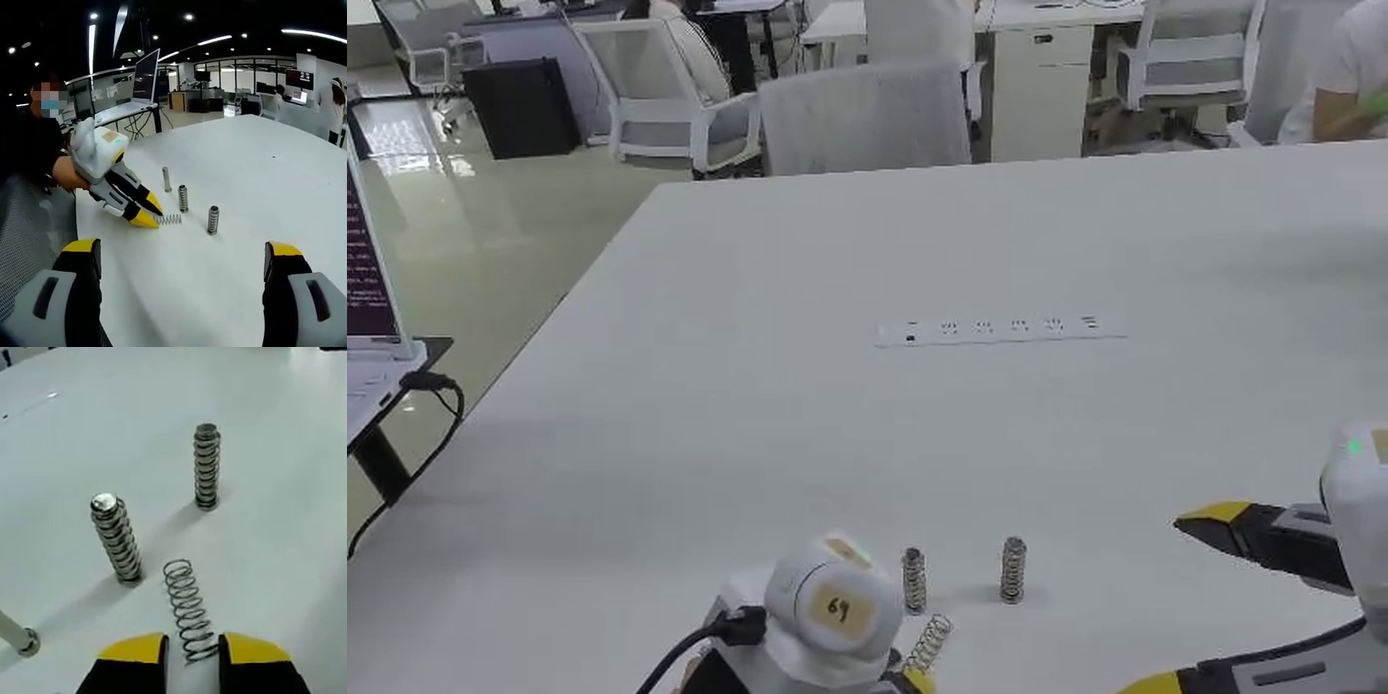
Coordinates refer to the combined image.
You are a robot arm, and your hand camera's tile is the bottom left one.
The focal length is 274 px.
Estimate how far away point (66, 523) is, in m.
0.179
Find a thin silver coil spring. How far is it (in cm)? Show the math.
Location: (189, 604)
Edge pixels: (173, 614), (203, 606)
Apparent size = √((203 - 173)² + (614 - 606)²) = 31 px
Actual size ≈ 1.6 cm
Distance from the camera = focal length · actual size / apparent size = 274 · 1.6 / 31 = 14.1 cm
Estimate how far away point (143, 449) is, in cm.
24.0
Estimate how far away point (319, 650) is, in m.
0.115
